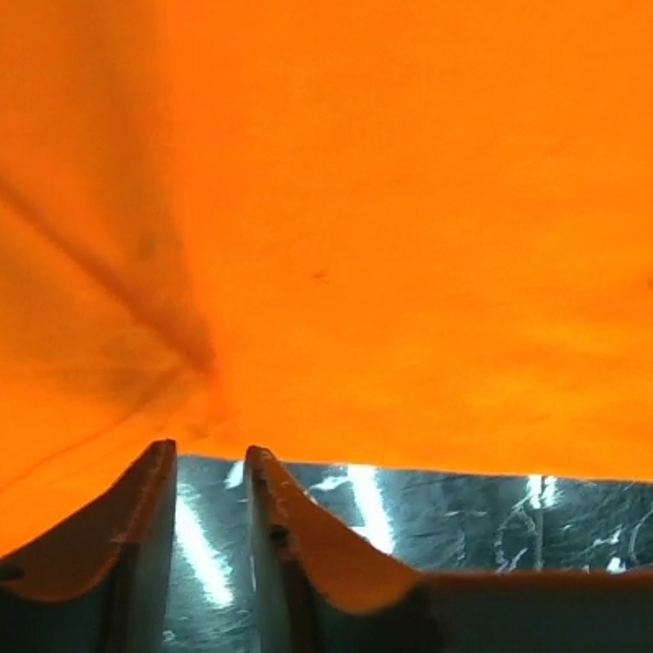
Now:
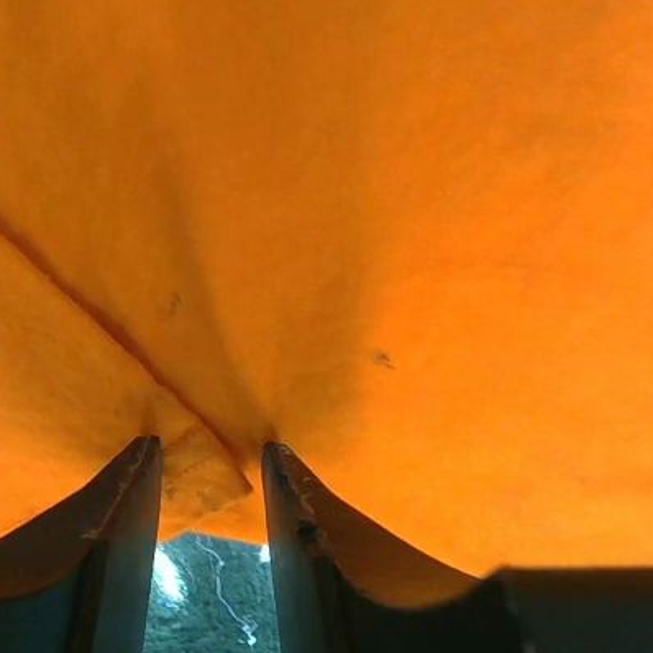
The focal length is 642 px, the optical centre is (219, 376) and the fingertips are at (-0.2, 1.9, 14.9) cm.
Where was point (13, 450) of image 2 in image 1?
[10, 404]
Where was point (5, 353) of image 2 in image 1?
[1, 306]
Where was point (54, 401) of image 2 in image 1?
[47, 350]
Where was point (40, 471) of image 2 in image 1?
[36, 422]
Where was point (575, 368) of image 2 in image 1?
[462, 264]
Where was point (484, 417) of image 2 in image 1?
[402, 316]
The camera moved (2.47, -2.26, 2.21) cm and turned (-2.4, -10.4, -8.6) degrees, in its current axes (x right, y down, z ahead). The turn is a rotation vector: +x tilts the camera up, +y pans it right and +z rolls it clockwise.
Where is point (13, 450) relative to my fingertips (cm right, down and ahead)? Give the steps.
Match in image 1: (10, 404)
Lens distortion: small
Corrected for the turn = (10, 404) rotated by (2.4, 10.4, 8.6) degrees = (133, 355)
Shift in x = 133 - 13 = 120 px
Pixels from centre = 133 - 219 = -86 px
Depth = (focal length * move right - pixels from centre * move ahead) / shift = (642 * 2.47 - (-86) * 2.21) / 120 = (1585.74 - (-190.06)) / 120 = 1775.8 / 120 = 14.8 cm
Right of the camera = (x - centre x) * depth / focal length = (13 - 219) * 14.8 / 642 = -4.7 cm
Down from the camera = (y - centre y) * depth / focal length = (450 - 376) * 14.8 / 642 = 1.7 cm
Offset = (right, down, depth) - fingertips = (-4.7, 1.7, 14.8) - (-0.2, 1.9, 14.9) = (-4.5, -0.2, -0.1) cm
Is that point where the fingertips would close? maybe
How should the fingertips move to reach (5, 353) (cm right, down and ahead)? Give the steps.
Match in image 1: (1, 306)
Lens distortion: small
Corrected for the turn = (1, 306) rotated by (2.4, 10.4, 8.6) degrees = (138, 260)
Shift in x = 138 - 5 = 133 px
Pixels from centre = 138 - 219 = -81 px
Depth = (focal length * move right - pixels from centre * move ahead) / shift = (642 * 2.47 - (-81) * 2.21) / 133 = (1585.74 - (-179.01)) / 133 = 1764.75 / 133 = 13.3 cm
Right of the camera = (x - centre x) * depth / focal length = (5 - 219) * 13.3 / 642 = -4.4 cm
Down from the camera = (y - centre y) * depth / focal length = (353 - 376) * 13.3 / 642 = -0.5 cm
Offset = (right, down, depth) - fingertips = (-4.4, -0.5, 13.3) - (-0.2, 1.9, 14.9) = (-4.2, -2.4, -1.6) cm
Is that point where the fingertips would close? no
